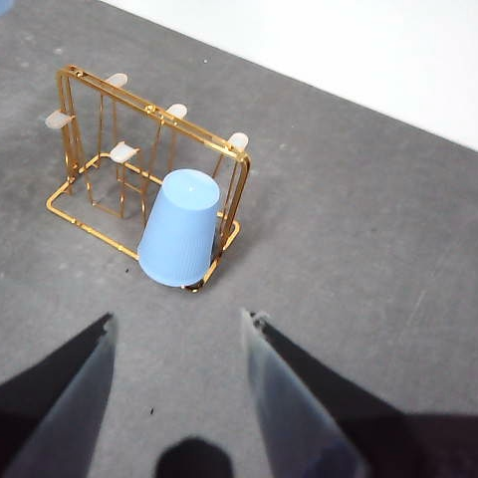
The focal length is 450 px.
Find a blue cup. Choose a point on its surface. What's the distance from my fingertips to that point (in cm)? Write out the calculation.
Where the fingertips would meet: at (187, 324), depth ≈ 13.4 cm
Blue cup: at (174, 248), depth ≈ 42.2 cm
Forward = object depth − fingertip depth = 42.2 − 13.4 = 28.8 cm
Right of the fingertips ≈ -1.3 cm
Down from the fingertips ≈ -1.6 cm
Distance = √(forward² + right² + down²) = √(28.8² + (-1.3)² + (-1.6)²) = 28.9 cm
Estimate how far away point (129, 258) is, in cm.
54.1
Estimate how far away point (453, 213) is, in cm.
66.0
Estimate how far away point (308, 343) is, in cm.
50.7
